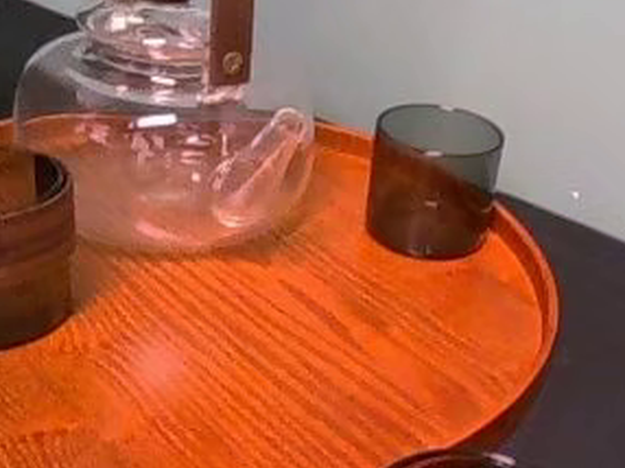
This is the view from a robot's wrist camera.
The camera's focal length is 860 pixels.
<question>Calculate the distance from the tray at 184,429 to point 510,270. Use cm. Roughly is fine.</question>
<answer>19 cm</answer>
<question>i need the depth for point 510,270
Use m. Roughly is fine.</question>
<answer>0.43 m</answer>
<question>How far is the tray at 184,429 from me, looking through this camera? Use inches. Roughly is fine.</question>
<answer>13 in</answer>
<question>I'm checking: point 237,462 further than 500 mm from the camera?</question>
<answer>No</answer>
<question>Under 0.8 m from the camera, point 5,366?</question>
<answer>Yes</answer>
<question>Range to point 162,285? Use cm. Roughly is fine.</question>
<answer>40 cm</answer>
